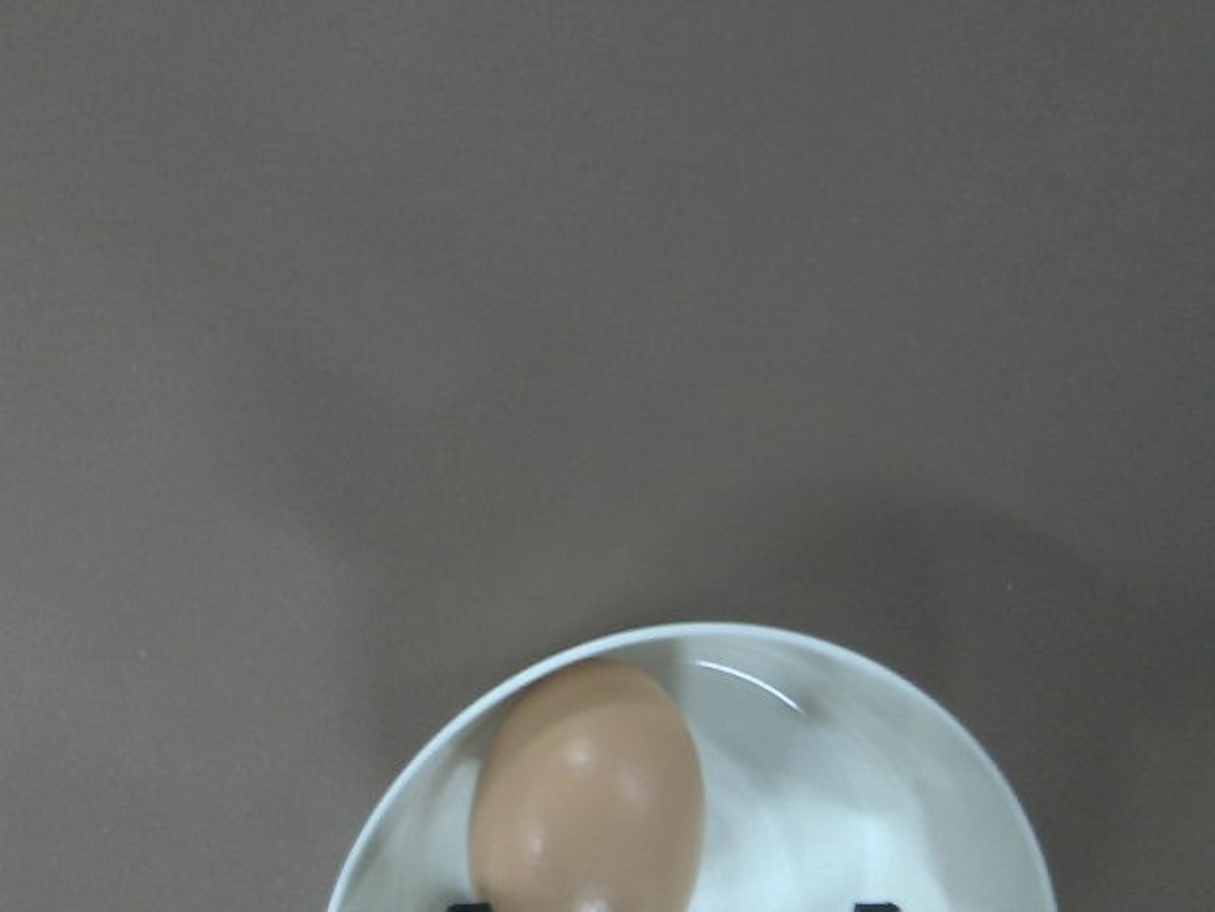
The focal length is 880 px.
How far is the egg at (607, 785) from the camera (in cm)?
15.7
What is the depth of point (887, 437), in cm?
18.5
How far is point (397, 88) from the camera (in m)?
0.176
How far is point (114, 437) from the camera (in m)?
0.173
